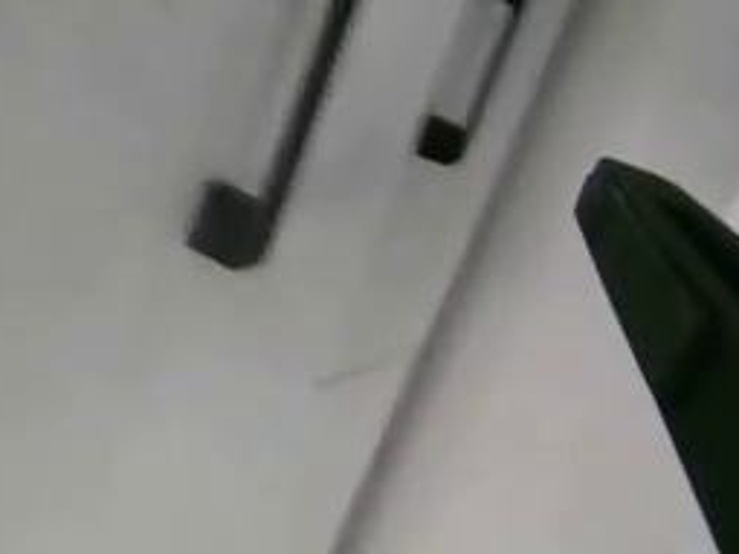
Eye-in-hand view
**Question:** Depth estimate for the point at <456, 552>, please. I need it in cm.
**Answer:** Depth: 74.1 centimetres.

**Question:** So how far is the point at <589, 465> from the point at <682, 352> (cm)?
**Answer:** They're about 59.1 centimetres apart.

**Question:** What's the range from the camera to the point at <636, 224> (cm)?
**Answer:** The camera is 12.6 centimetres from the point at <636, 224>.

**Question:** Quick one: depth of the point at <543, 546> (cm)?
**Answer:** Depth: 70.9 centimetres.

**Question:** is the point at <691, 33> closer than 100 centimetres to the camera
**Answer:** Yes

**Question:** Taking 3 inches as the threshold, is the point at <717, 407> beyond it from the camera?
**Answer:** Yes

